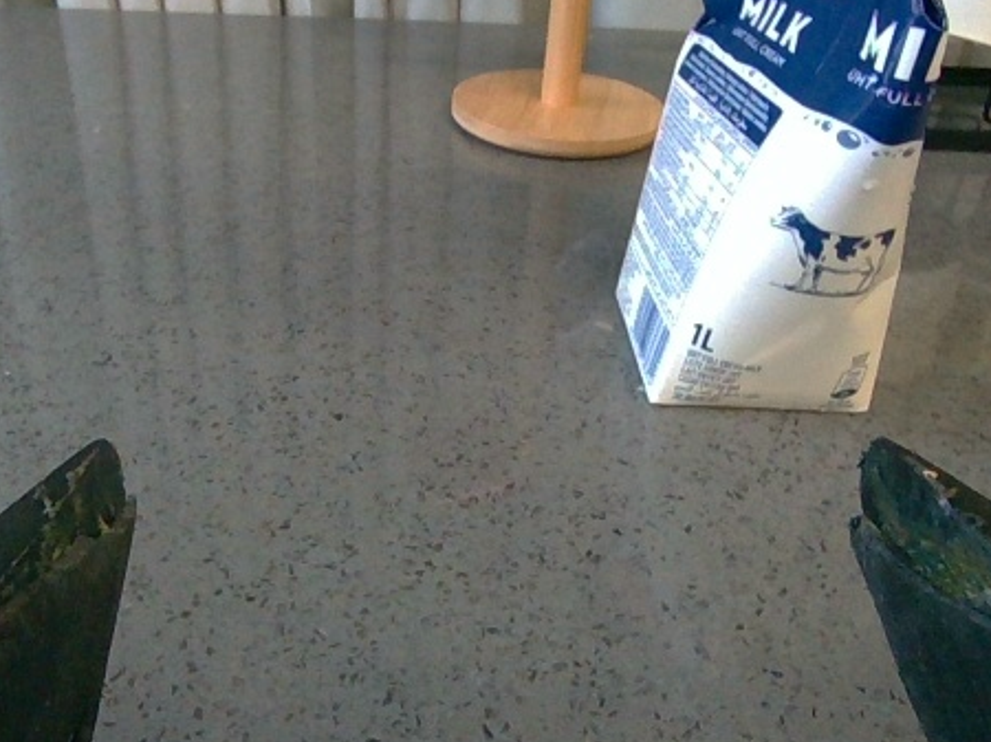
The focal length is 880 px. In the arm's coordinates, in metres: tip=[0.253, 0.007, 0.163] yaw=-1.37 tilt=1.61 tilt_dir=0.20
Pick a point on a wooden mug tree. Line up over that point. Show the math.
Wooden mug tree: at (558, 111)
Where the gripper would land: below the picture
Gap right in the picture ≈ 0.088 m
Gap up in the picture ≈ 0.415 m
Picture right, in the arm's axes = (cos(yaw), sin(yaw)) = (cos(-1.37), sin(-1.37)) = (0.199, -0.980)
Picture up, in the arm's axes = (-sin(yaw), cos(yaw)) = (0.980, 0.199)
Move = gap right * picture right + gap up * picture up = 0.088 * (0.199, -0.980) + 0.415 * (0.980, 0.199) = (0.424, -0.004) m
Goal = tip + move = (0.253, 0.007) + (0.424, -0.004) = (0.677, 0.003) m
Length of the move = sqrt(0.424^2 + (-0.004)^2) = 0.424 m
Lined up already (within 0.02 m)? 0.424 >= 0.02, so no
